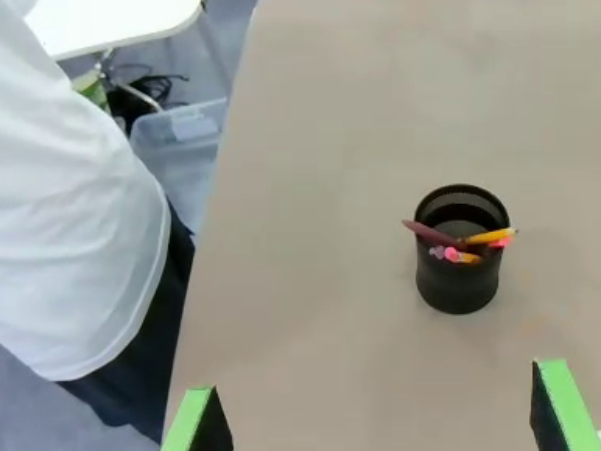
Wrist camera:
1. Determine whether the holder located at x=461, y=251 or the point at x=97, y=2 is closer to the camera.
holder located at x=461, y=251
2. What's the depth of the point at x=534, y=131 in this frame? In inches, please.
24.6
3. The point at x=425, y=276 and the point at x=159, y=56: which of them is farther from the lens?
point at x=159, y=56
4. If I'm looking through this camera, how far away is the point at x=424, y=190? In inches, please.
24.1
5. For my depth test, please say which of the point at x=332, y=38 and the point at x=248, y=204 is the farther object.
point at x=332, y=38
